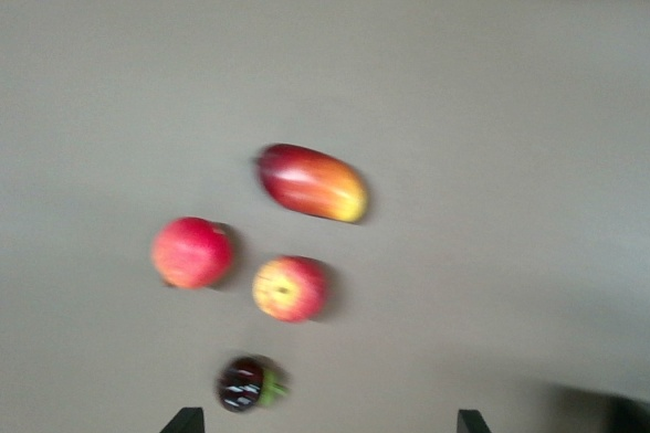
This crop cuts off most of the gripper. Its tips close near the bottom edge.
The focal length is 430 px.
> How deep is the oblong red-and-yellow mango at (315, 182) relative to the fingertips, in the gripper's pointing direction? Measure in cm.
Close to 27.4 centimeters.
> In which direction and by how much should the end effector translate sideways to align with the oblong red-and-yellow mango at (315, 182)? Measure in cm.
Looks like 3.2 centimeters left.
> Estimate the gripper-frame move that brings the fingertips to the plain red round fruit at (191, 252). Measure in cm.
You'd move 16.3 centimeters left, 5.5 centimeters up and 28.9 centimeters forward.
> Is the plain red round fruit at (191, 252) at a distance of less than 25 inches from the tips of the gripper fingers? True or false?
True
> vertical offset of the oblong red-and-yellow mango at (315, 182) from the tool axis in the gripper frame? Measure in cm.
The gripper should go 12.5 centimeters up.
